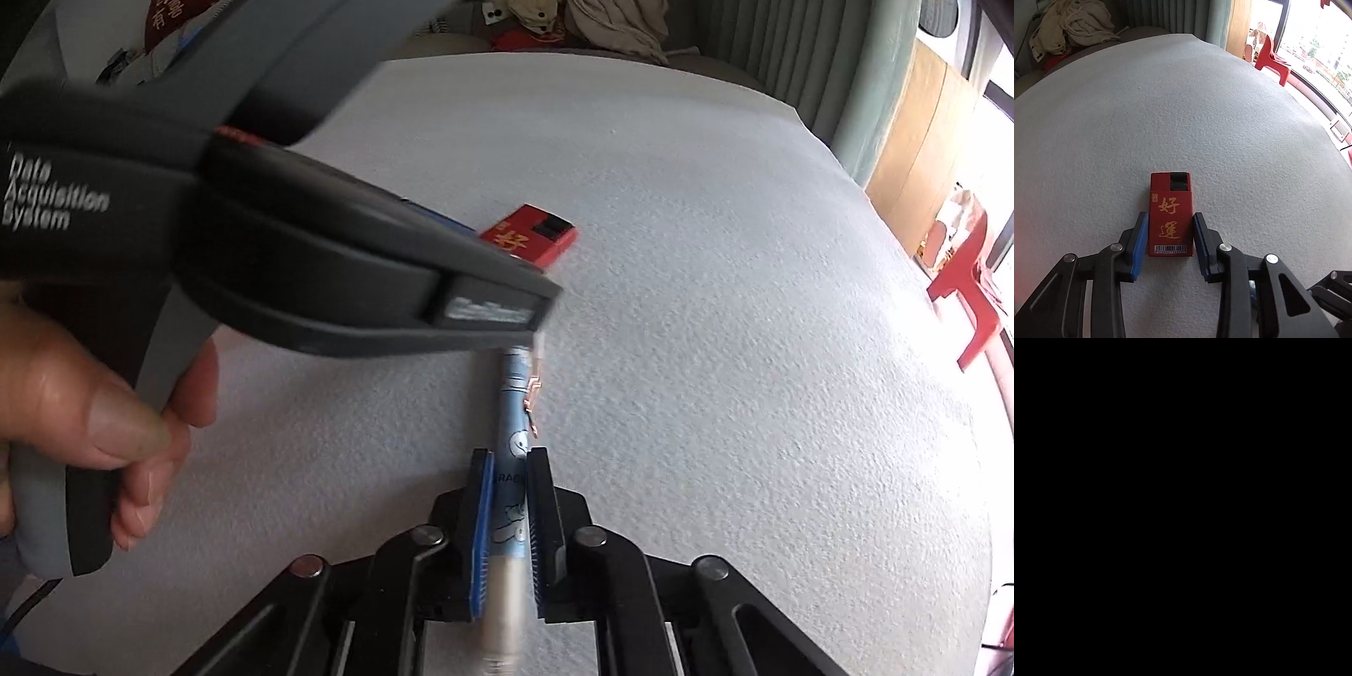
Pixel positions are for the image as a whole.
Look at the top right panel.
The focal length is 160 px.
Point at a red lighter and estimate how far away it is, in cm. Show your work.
Location: (1170, 215)
Endpoints: (1148, 214), (1192, 214)
Apparent span = 1192 - 1148 = 44 px
Actual span ≈ 3.2 cm
Depth = focal length * actual span / apparent span = 160 * 3.2 / 44 = 11.6 cm
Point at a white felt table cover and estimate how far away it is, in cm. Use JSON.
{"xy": [1148, 117], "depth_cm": 17.9}
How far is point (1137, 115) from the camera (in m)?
0.180
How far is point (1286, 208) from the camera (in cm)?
13.0
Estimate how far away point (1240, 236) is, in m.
0.121
